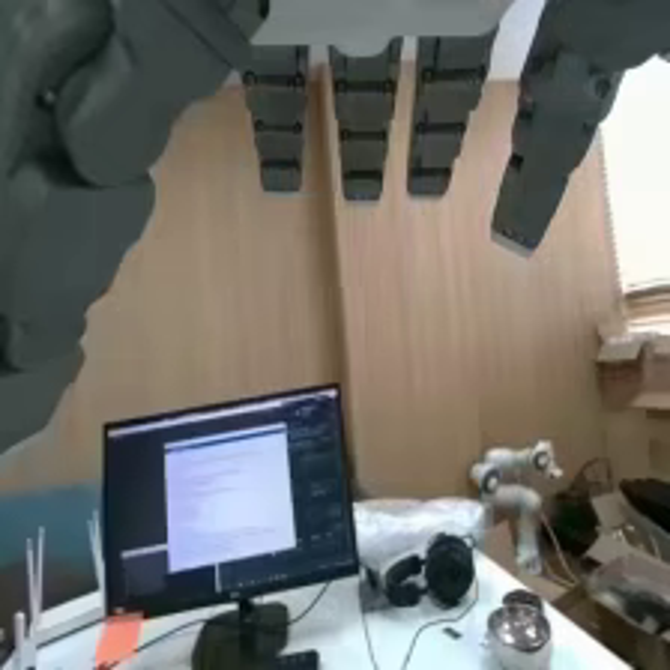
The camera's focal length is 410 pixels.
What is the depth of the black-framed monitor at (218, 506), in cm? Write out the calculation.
Real span: about 54.1 cm
Edges: (102, 520), (348, 492)
Span in pixels = sqrt((348 - 102)^2 + (520 - 492)^2) = 248 px
Distance = focal length * real span / span in pixels = 410 * 54.1 / 248 = 89.4 cm
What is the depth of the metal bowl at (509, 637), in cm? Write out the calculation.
Real span: about 10.4 cm
Edges: (489, 637), (548, 637)
Span in pixels = 548 - 489 = 59 px
Distance = focal length * real span / span in pixels = 410 * 10.4 / 59 = 72.3 cm
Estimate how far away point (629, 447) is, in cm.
291.3
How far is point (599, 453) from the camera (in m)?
3.031
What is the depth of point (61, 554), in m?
2.011
